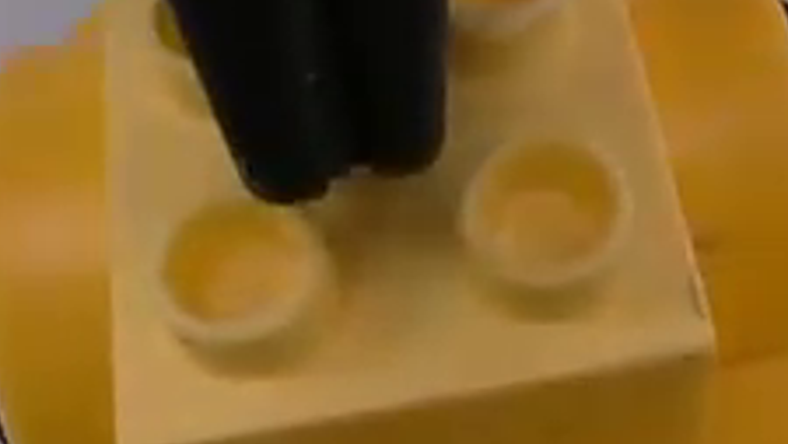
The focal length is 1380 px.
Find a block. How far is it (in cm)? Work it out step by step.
Position in the image: (478, 330)
Opposite edges: (108, 258), (660, 140)
Apparent span = √((660 - 108)² + (258 - 140)²) = 564 px
Actual span ≈ 3.2 cm
Distance = focal length × actual span / apparent span = 1380 × 3.2 / 564 = 7.8 cm
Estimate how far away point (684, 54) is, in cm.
9.2
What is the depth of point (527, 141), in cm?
7.7
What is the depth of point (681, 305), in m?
0.076
